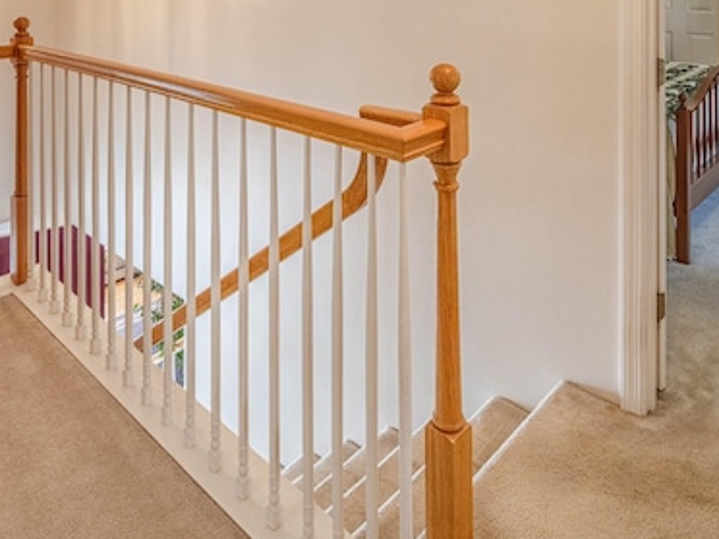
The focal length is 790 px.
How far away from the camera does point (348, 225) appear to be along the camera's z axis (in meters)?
3.12

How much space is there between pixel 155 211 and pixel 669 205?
278 cm

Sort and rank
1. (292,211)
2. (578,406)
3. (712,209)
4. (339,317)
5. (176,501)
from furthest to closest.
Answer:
1. (712,209)
2. (292,211)
3. (578,406)
4. (176,501)
5. (339,317)

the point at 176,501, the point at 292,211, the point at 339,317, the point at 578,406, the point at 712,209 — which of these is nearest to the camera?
the point at 339,317

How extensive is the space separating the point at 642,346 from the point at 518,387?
0.48 metres

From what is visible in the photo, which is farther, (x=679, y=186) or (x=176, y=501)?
(x=679, y=186)

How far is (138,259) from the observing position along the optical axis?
5002 millimetres

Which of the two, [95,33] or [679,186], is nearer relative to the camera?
[679,186]

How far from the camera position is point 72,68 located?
235 cm

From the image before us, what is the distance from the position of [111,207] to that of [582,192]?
4.46 ft

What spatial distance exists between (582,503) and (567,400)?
52 centimetres

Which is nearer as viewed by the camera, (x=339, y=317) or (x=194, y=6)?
(x=339, y=317)

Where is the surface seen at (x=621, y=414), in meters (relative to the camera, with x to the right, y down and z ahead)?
(0.76, 0.42, 2.31)

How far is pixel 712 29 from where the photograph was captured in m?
5.86

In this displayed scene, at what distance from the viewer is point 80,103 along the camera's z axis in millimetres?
2414

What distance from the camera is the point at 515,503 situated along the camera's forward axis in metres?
1.90

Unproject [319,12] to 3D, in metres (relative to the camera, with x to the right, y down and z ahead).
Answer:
(-0.16, -1.03, 3.13)

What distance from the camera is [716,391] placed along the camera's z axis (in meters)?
2.45

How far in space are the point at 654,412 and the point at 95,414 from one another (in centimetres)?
160

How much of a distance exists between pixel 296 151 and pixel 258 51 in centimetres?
54

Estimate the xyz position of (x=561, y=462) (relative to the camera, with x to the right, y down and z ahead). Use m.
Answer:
(0.52, 0.50, 2.08)

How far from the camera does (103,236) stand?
527 centimetres

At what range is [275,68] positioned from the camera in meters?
3.42
